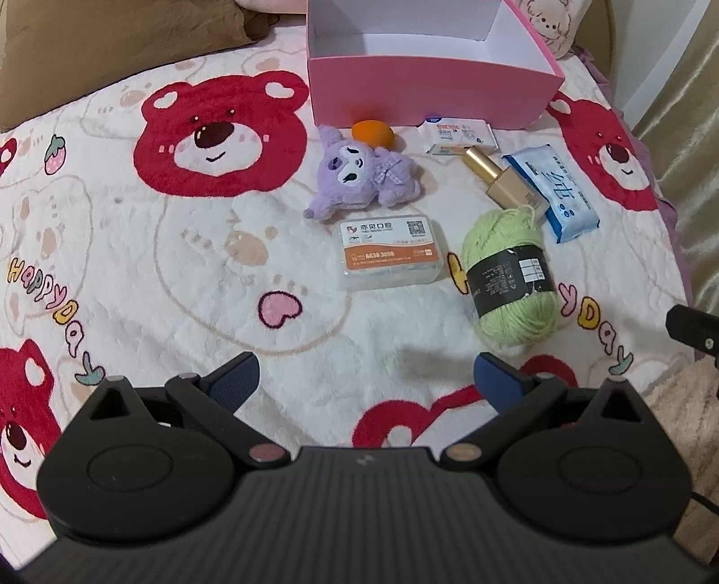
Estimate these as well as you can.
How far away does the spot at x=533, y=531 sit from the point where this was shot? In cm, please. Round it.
4 cm

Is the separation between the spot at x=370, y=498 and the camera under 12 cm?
yes

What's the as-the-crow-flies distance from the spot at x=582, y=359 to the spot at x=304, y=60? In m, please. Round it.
0.51 m

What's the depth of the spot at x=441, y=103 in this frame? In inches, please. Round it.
13 in

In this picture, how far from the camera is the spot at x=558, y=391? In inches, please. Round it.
3 in

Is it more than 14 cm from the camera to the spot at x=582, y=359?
yes

